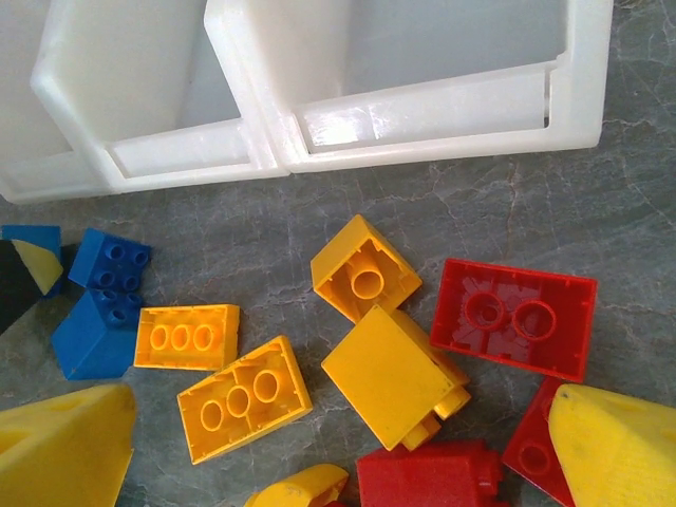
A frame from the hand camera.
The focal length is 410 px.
object width the red lego near (524, 319):
31 mm.
the red lego near (524, 319)–the blue brick near (109, 261) distance:
219 mm.
closer to viewer the blue cube near (45, 237) vs the red lego near (524, 319):
The red lego.
range to the blue brick near (109, 261):
236 mm.
